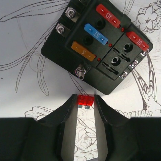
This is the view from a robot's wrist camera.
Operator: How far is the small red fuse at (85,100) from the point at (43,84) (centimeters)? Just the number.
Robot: 5.0
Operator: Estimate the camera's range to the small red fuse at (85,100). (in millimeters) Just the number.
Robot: 148
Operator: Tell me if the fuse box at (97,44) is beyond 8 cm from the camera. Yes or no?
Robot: yes
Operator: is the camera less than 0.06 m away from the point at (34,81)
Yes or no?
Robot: no
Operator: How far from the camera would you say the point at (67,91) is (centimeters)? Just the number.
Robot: 15.0
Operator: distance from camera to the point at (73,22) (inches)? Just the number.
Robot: 4.3
